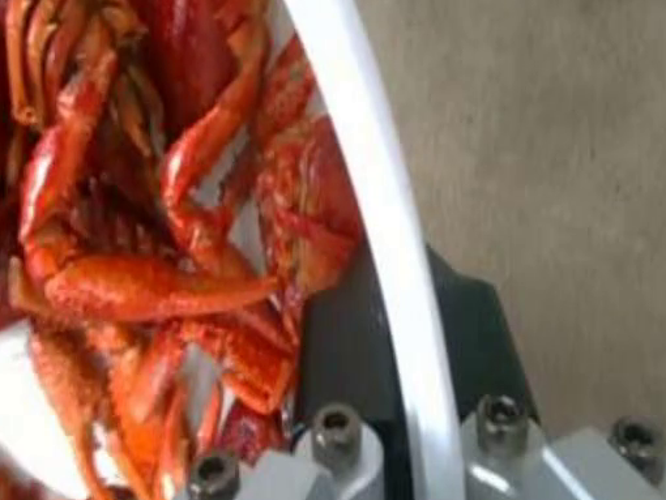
<question>What distance is there between the spot at (521,103) and the spot at (644,260) in mm? Tell me briefly.</question>
<answer>226 mm</answer>
<question>Let me know the depth of the spot at (538,239). In mm, please. Tell me briefly.</question>
<answer>About 906 mm.</answer>
<question>For this image, is the spot at (602,8) less than 500 mm away from the camera? Write 1 for yes and 0 for no.</question>
<answer>0</answer>
<question>Depth to the spot at (543,41), please. In mm, please. Tell me briefly.</question>
<answer>Close to 865 mm.</answer>
<question>What is the distance between the spot at (543,41) and the spot at (661,7), measured point to point in mm? Tell me briefly.</question>
<answer>Approximately 147 mm.</answer>
<question>In this picture, how far from the camera is the spot at (653,99) in mm? Tell me briefly.</question>
<answer>Depth: 804 mm.</answer>
<question>Could you estimate how far the spot at (644,260) is from the camera in mm? Tell me briefly.</question>
<answer>Approximately 836 mm.</answer>
<question>In three-dimensional space, how far apart are the spot at (602,8) and the spot at (653,99) in mm? Tell me briefly.</question>
<answer>My estimate is 110 mm.</answer>
